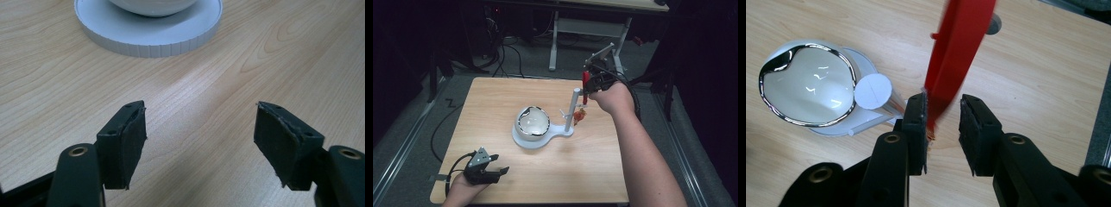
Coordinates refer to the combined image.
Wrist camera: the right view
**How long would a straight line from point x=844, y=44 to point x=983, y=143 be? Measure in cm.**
Approximately 37.1 centimeters.

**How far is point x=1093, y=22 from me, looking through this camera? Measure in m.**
Approximately 0.378 meters.

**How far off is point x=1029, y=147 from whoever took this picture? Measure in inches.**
Approximately 2.6 inches.

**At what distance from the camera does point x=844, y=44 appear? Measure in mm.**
Approximately 369 millimeters.

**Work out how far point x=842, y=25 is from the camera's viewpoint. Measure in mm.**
Approximately 373 millimeters.

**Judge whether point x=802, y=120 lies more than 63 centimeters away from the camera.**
No.

